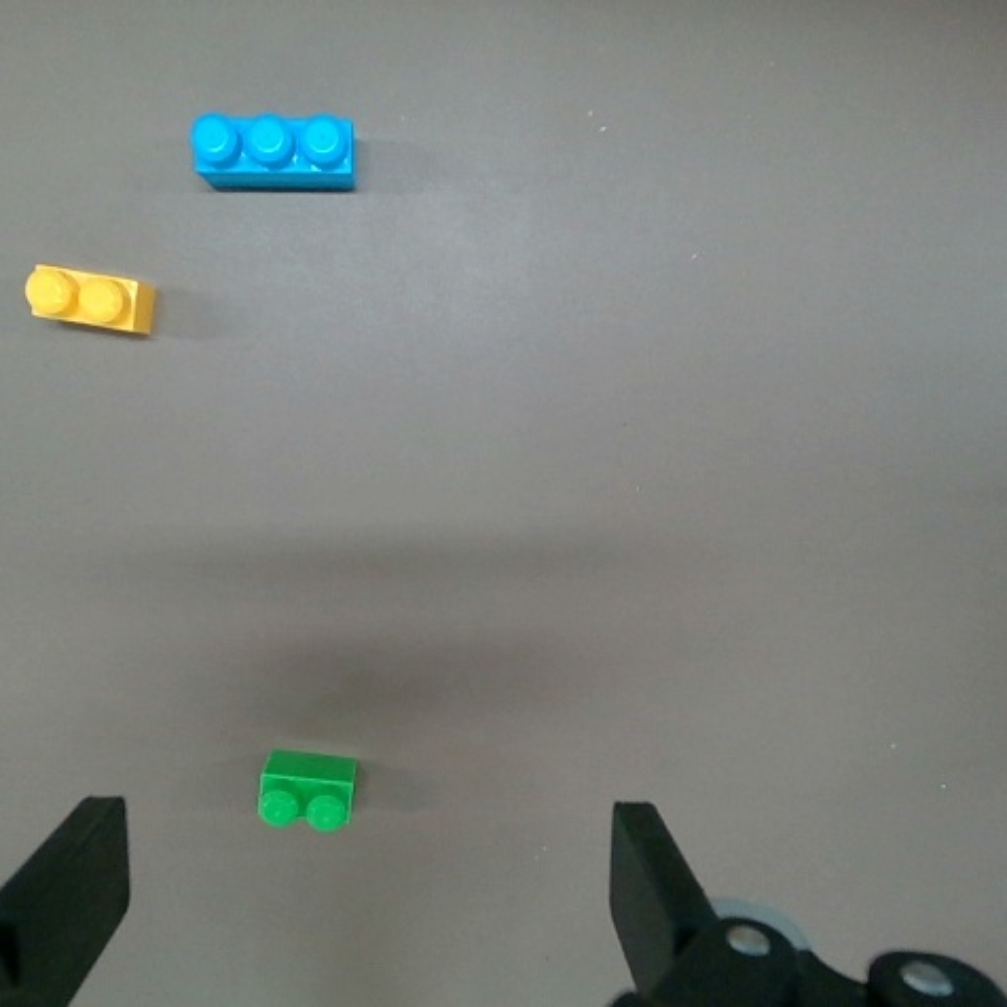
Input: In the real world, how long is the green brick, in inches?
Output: 2.6
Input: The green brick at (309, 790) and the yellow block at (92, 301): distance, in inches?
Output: 13.6
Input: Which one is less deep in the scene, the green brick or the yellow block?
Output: yellow block
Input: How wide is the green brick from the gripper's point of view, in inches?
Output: 1.8
